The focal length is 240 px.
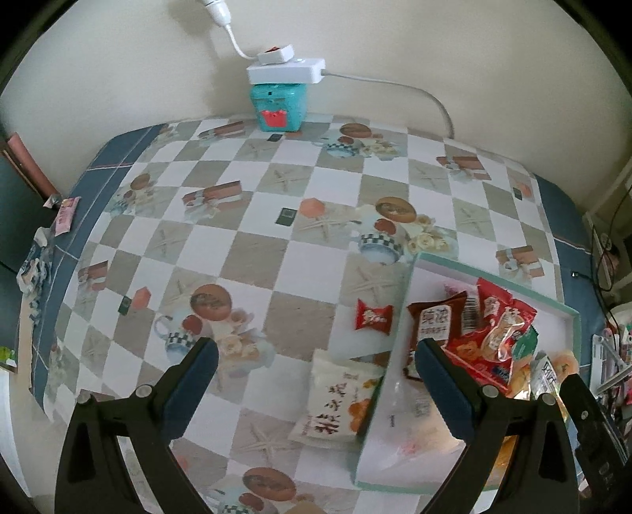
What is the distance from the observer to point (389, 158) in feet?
1.064

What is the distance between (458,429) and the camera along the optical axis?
0.061 metres

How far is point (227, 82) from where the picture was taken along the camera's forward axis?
13.05 inches

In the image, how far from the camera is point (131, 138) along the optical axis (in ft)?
1.371

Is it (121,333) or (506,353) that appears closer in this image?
(506,353)

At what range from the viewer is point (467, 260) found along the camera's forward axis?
0.251 meters

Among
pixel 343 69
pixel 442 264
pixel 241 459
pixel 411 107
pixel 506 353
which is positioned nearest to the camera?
pixel 506 353

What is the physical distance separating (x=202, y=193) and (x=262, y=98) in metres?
0.172

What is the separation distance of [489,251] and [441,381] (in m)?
0.258

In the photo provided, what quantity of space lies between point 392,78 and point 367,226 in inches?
10.51

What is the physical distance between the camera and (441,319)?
0.610 ft

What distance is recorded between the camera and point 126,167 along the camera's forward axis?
1.193 ft

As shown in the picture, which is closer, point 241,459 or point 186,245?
point 241,459

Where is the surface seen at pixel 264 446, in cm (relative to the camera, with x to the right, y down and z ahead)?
(-4.8, 16.5, 18.3)

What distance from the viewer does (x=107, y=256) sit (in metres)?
0.275

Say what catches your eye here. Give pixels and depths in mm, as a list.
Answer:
- white pouch (338, 399): 185 mm
- small red candy (373, 316): 215 mm
- white power strip (286, 71): 256 mm

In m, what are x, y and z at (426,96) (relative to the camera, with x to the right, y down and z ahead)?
(0.186, -0.293, 0.295)

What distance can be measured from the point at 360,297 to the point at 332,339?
0.168 feet
